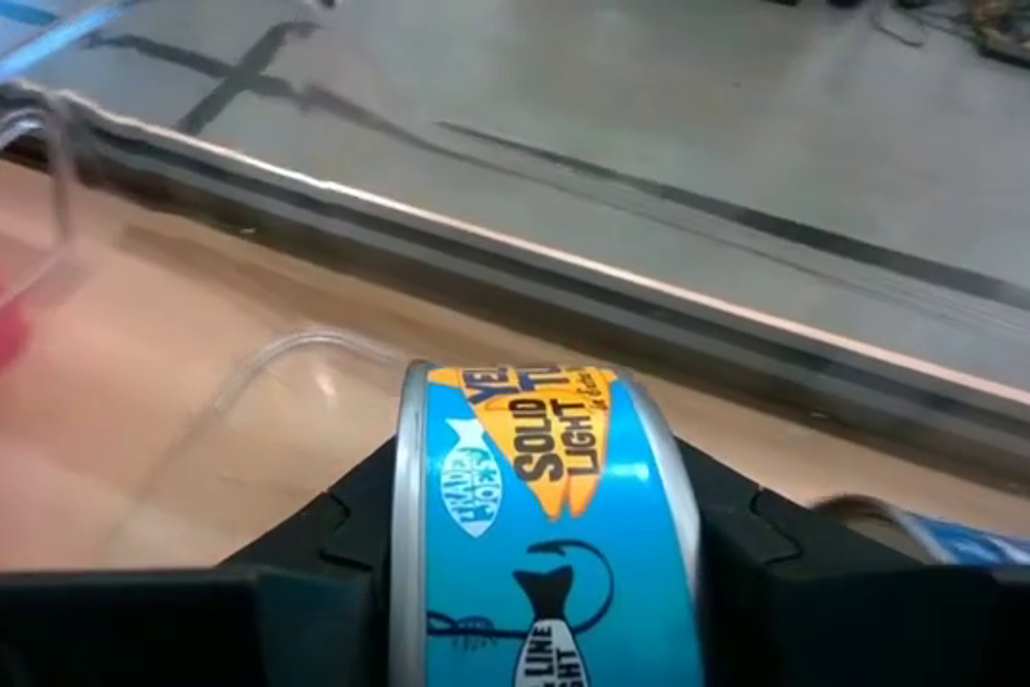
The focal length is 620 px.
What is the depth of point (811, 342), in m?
0.193
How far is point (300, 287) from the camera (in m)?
0.219
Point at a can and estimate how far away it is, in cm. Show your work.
Location: (546, 521)
Edges: (393, 524), (699, 524)
Size in pixels = 699 - 393 = 306 px
True size ≈ 3.5 cm
Distance from the camera = focal length * true size / size in pixels = 620 * 3.5 / 306 = 7.1 cm
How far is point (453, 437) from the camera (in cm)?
8.0
